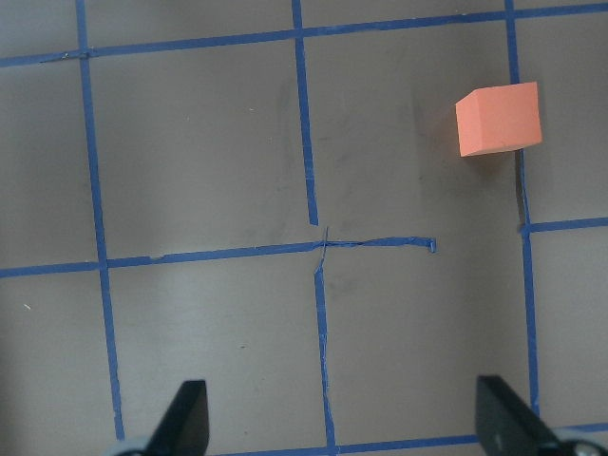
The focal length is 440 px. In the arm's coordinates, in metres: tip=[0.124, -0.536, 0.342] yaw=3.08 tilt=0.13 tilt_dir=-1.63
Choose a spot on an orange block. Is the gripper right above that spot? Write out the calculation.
Orange block: at (499, 119)
Going straight down, the gripper lands at: (320, 287)
Gap right in the image: about 0.179 m
Gap up in the image: about 0.168 m
Image right, in the arm's axes = (cos(yaw), sin(yaw)) = (cos(3.08), sin(3.08)) = (-0.998, 0.062)
Image up, in the arm's axes = (-sin(yaw), cos(yaw)) = (-0.062, -0.998)
Move = gap right * image right + gap up * image up = 0.179 * (-0.998, 0.062) + 0.168 * (-0.062, -0.998) = (-0.189, -0.157) m
Target = tip + move = (0.124, -0.536) + (-0.189, -0.157) = (-0.065, -0.693) m
Distance to move = sqrt((-0.189)^2 + (-0.157)^2) = 0.246 m
Lined up (within 0.02 m)? 0.246 >= 0.02, so no
